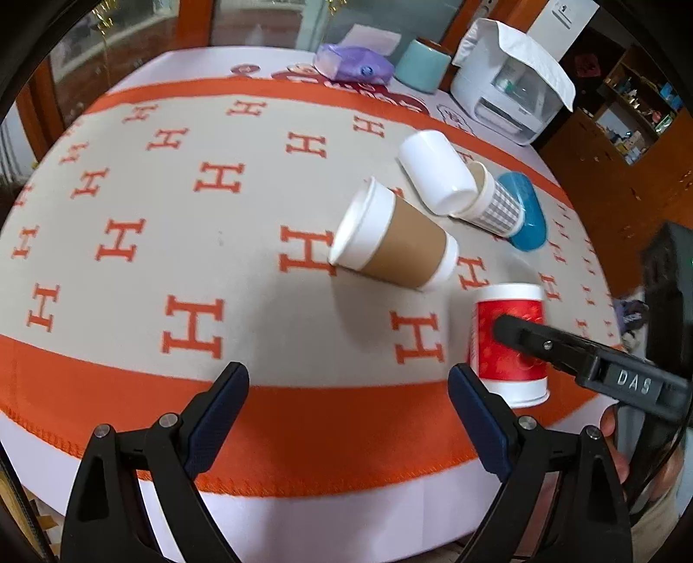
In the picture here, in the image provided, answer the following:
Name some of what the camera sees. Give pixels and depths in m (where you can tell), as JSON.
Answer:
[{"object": "white cup", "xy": [435, 171], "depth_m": 0.245}, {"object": "purple pack", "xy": [353, 63]}, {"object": "brown-sleeved cup", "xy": [394, 241], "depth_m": 0.173}, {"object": "grey-checked cup", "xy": [498, 206], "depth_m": 0.245}, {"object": "blue cup", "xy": [530, 217], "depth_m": 0.270}, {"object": "white appliance", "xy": [511, 82]}]

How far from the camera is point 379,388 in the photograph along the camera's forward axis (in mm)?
185

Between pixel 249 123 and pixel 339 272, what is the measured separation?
9.04 inches

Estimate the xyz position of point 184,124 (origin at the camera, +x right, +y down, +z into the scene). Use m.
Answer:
(-0.200, -0.211, 0.237)

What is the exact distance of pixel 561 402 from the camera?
23.2 cm

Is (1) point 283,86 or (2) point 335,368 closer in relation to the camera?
(2) point 335,368

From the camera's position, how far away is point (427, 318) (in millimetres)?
220

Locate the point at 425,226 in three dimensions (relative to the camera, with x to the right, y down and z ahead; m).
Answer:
(0.058, -0.049, 0.183)

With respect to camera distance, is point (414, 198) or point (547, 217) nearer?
point (414, 198)

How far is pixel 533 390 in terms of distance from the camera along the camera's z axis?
13.1 centimetres

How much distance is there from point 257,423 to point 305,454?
0.038m

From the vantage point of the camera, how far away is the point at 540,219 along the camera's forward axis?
0.274 meters

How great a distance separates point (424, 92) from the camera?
1.569 feet

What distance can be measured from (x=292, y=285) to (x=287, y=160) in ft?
0.477

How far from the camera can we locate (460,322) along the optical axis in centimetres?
22.9

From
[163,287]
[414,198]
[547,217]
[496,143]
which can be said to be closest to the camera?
[163,287]

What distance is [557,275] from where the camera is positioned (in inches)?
12.92

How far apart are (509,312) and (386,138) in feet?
0.956
